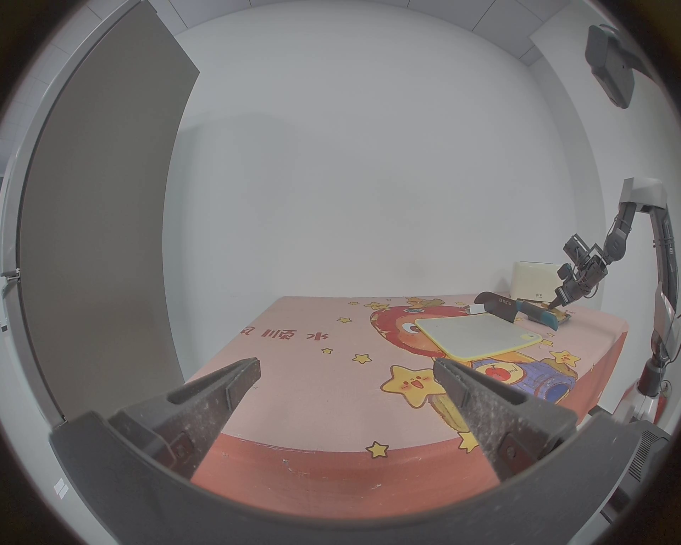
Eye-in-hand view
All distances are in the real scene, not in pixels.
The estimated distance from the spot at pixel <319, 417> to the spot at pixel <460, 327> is 371 mm.
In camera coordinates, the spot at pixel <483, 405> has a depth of 51 mm.
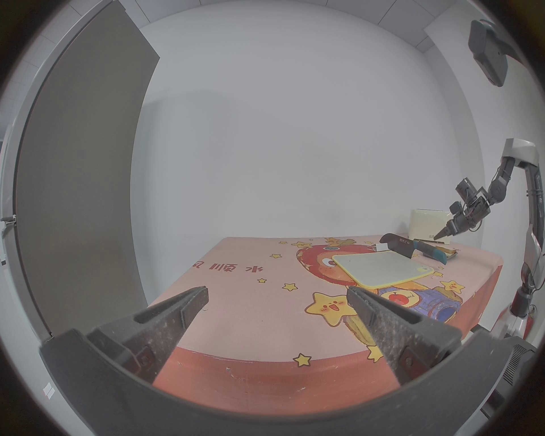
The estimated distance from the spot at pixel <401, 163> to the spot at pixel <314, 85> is 698 mm.
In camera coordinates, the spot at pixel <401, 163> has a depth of 704 mm.
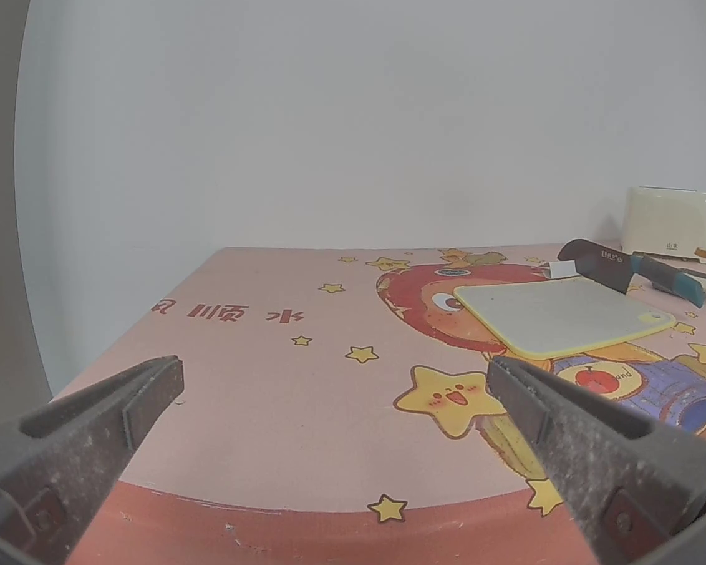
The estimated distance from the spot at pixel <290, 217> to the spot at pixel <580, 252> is 563 mm.
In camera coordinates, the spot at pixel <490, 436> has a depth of 214 mm.
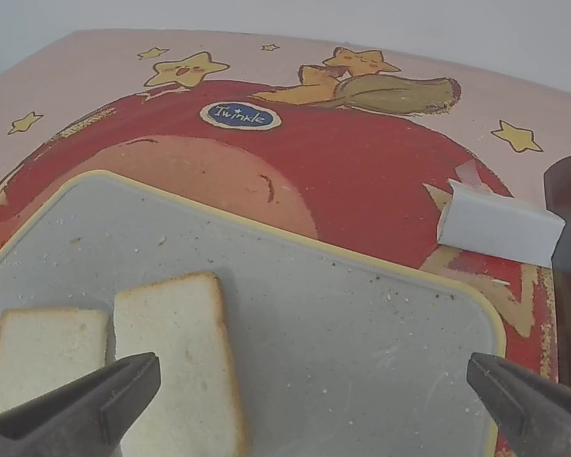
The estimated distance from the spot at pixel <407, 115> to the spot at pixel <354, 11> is 162 mm.
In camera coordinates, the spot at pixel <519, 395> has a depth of 67 mm.
